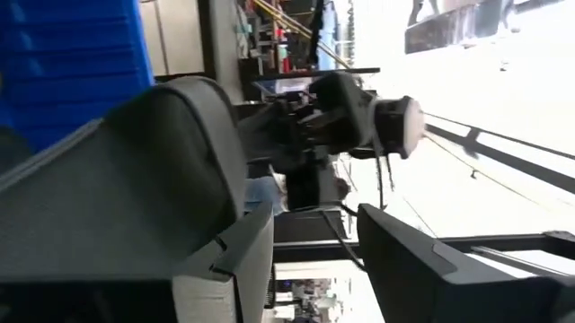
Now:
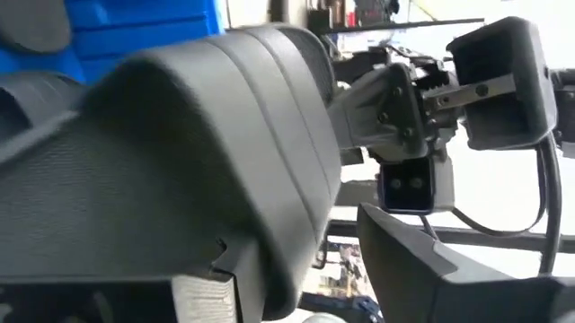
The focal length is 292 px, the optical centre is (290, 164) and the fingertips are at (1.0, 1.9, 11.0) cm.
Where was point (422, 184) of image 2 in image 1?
[312, 187]
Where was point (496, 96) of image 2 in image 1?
[338, 119]
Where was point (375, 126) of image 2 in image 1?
[270, 144]
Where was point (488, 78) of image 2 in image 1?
[332, 109]
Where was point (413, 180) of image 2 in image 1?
[306, 185]
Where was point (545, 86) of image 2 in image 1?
[361, 112]
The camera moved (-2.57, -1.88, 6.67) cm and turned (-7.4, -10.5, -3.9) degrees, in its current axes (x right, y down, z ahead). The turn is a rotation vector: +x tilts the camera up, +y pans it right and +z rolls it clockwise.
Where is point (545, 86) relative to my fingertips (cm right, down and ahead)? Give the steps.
Match in image 1: (361, 112)
Lens distortion: small
Without the rotation = (361, 112) rotated by (7.4, 10.5, 3.9) degrees = (430, 74)
Shift in x = 430 - 545 = -115 px
Pixels from centre = 430 - 290 = 140 px
Depth = (focal length * move right - pixels from centre * move ahead) / shift = (292 * (-2.57) - 140 * 6.67) / (-115) = (-750.44 - 933.8) / (-115) = -1684.24 / (-115) = 14.6 cm
Right of the camera: about 13.0 cm
Down from the camera: about -3.9 cm
Offset = (right, down, depth) - fingertips = (13.0, -3.9, 14.6) - (1.0, 1.9, 11.0) = (12.0, -5.8, 3.6) cm
Between the fingers? no
